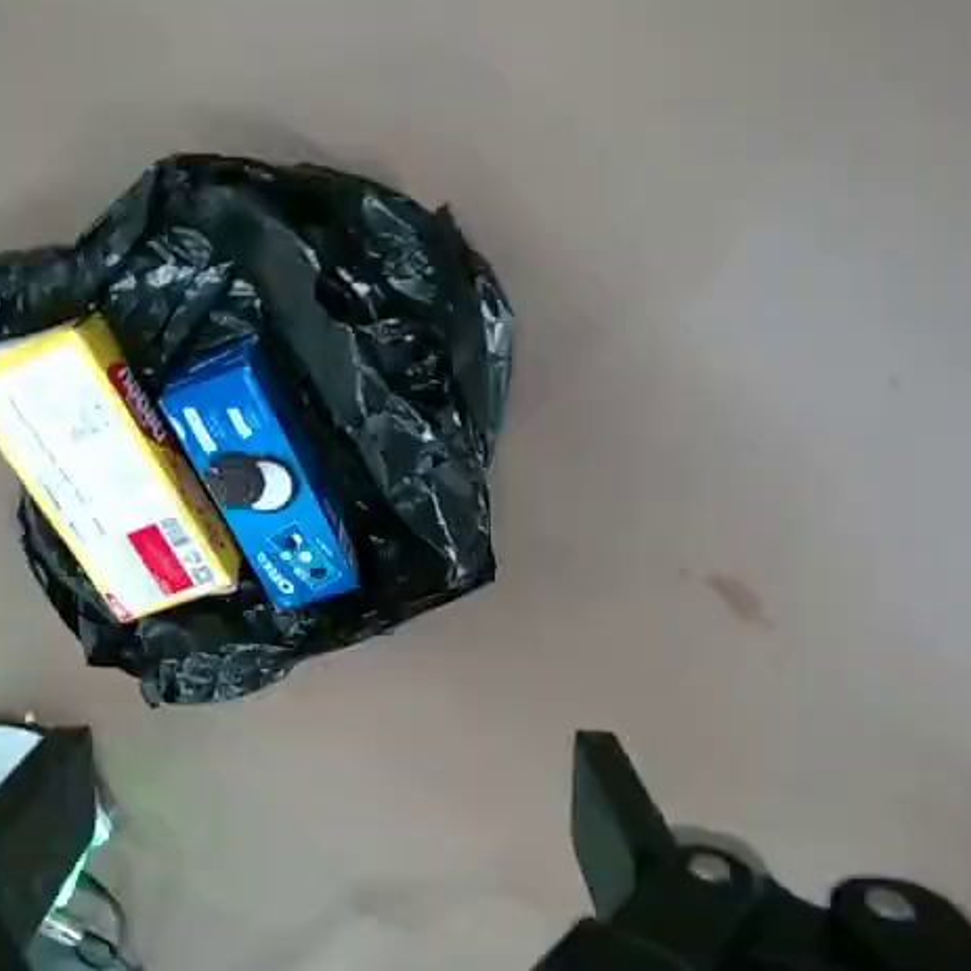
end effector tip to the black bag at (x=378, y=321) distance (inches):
12
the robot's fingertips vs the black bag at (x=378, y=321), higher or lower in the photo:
lower
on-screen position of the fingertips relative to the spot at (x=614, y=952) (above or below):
above
